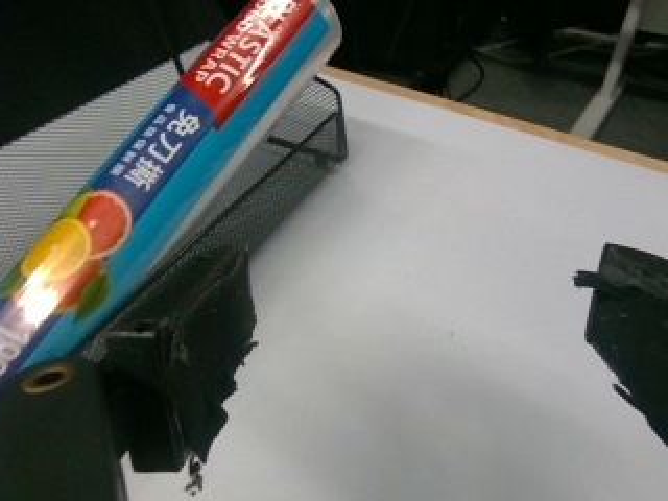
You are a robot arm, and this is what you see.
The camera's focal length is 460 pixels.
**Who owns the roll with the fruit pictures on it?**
The photo can't tell

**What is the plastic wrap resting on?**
A mesh metal tray

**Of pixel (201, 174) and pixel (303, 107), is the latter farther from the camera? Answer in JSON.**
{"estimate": true}

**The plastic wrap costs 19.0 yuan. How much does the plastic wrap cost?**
19.0 yuan

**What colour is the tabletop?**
White

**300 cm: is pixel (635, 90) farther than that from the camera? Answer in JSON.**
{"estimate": false}

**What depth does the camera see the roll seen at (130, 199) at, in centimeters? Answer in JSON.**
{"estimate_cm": 23.7}

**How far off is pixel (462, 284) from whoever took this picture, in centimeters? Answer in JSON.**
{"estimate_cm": 29.1}

